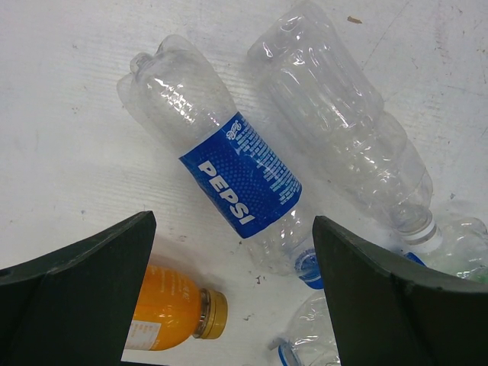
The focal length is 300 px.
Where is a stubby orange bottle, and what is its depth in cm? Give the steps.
Location: (168, 313)
Edge pixels: (172, 347), (190, 279)
Size in pixels = √((190 − 172)² + (347 − 279)²) = 70 px
Physical size ≈ 5.3 cm
Depth = focal length × physical size ÷ size in pixels = 300 × 5.3 ÷ 70 = 22.7 cm
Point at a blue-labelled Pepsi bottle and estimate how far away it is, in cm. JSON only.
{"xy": [235, 183], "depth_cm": 20.2}
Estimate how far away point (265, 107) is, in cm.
24.7
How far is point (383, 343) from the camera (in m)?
0.078
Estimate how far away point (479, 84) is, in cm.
25.9
